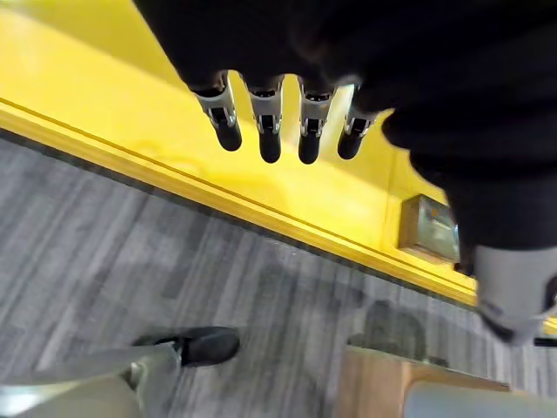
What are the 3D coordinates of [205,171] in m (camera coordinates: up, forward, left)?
(0.085, 0.425, 0.123)

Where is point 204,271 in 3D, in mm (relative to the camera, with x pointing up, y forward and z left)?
(-97, 571, 169)

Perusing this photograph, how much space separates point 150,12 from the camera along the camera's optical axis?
0.211ft

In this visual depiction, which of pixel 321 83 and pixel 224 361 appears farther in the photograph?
pixel 224 361

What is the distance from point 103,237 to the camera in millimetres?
522

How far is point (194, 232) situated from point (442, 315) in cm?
73.0

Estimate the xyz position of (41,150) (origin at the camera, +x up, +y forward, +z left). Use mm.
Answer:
(147, 525, 473)

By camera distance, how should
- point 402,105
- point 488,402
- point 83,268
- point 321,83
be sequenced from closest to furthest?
point 402,105 → point 321,83 → point 488,402 → point 83,268

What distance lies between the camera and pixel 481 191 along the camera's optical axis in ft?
0.21

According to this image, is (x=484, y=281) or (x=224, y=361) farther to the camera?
(x=224, y=361)

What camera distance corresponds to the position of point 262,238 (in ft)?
2.11

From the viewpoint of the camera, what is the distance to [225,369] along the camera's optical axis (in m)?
0.54

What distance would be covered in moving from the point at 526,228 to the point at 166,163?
424mm

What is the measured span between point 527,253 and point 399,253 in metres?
0.47

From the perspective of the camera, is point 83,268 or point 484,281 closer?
point 484,281

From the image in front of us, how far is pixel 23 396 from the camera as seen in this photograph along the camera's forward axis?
0.483 feet

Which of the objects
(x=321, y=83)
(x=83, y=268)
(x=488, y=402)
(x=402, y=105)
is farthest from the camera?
(x=83, y=268)

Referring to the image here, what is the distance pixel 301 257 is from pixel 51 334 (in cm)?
49.4

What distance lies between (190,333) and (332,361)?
32.1 centimetres

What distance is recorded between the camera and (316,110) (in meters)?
0.13

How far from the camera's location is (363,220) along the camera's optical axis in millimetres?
508

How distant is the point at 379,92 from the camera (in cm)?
6.2

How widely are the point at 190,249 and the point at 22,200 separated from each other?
30.6 cm
